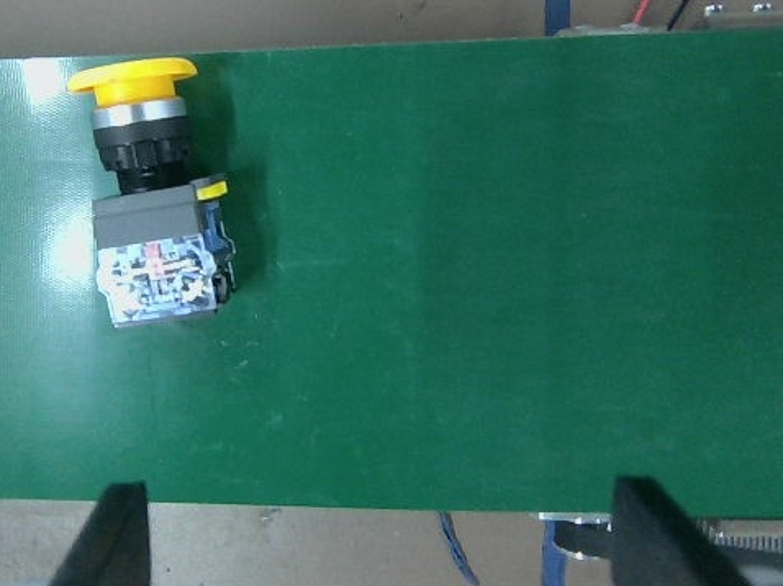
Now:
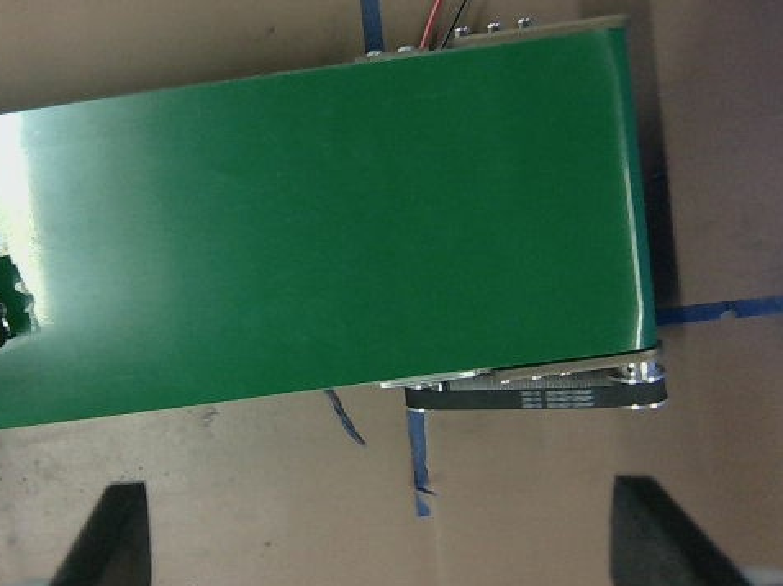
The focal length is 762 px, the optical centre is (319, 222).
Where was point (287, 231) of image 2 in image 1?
[429, 265]
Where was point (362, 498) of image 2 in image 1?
out of view
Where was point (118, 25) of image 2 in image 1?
out of view
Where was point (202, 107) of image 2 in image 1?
[330, 73]
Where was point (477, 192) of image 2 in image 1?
[722, 241]
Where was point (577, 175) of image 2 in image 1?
out of view
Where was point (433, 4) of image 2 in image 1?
out of view
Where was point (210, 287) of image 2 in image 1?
[307, 332]
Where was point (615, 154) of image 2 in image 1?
out of view
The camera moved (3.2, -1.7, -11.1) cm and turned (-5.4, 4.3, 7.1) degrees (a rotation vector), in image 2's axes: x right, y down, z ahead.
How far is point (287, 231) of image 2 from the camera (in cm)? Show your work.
In image 1: (429, 265)
Lens distortion: small
Corrected for the turn = (429, 265) rotated by (5.4, -4.3, -7.1) degrees = (371, 183)
Shift in x = 371 - 287 = 84 px
Pixels from centre = 371 - 319 = 52 px
Depth = (focal length * move right - pixels from centre * move ahead) / shift = (762 * 3.2 - 52 * (-11.1)) / 84 = (2438.4 - (-577.2)) / 84 = 3015.6 / 84 = 35.9 cm
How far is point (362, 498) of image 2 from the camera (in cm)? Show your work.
In image 1: out of view, so can't triangulate
Estimated depth ≈ 44.5 cm
